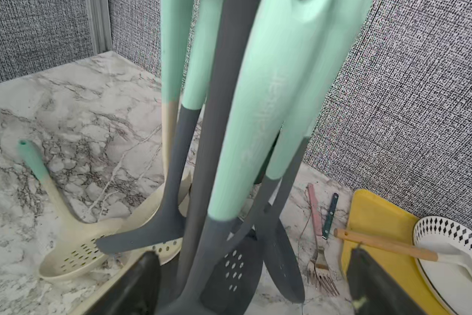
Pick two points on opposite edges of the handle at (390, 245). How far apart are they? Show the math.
Actual size ≈ 18.4 cm
Opposite edges: (334, 231), (438, 257)
Apparent size = √((438 − 334)² + (257 − 231)²) = 107 px
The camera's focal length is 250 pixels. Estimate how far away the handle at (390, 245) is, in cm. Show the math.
Depth = focal length × actual size / apparent size = 250 × 18.4 / 107 = 43.0 cm
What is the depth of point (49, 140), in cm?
49.7
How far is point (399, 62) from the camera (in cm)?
45.9
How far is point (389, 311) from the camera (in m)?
0.07
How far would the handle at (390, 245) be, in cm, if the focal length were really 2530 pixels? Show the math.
Depth = focal length × actual size / apparent size = 2530 × 18.4 / 107 = 435.1 cm
